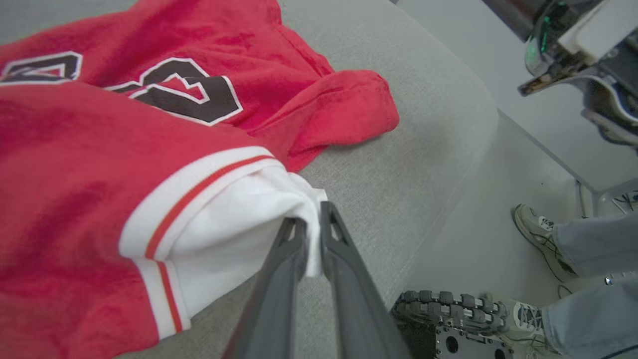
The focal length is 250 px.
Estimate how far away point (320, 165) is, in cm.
22.2
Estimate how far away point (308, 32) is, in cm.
31.2
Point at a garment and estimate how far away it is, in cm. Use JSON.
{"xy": [588, 241], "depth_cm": 65.5}
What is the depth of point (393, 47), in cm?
36.7
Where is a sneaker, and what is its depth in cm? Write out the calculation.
Pixel: (535, 226)
Edge pixels: (518, 204), (576, 277)
Apparent size = sqrt((576 - 518)**2 + (277 - 204)**2) = 93 px
Physical size ~ 28.8 cm
Depth = focal length * physical size / apparent size = 250 * 28.8 / 93 = 77.4 cm
